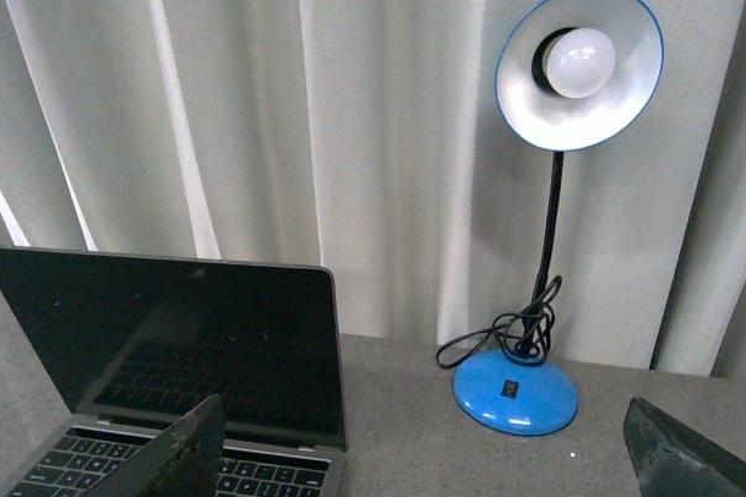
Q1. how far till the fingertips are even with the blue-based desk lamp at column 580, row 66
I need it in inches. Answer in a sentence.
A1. That'd be 12.8 inches.

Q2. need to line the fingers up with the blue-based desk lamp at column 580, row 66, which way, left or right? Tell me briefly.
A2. The blue-based desk lamp at column 580, row 66? right.

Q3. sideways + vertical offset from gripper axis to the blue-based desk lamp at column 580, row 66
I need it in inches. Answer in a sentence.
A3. The gripper should go 5.6 inches right and 1.6 inches up.

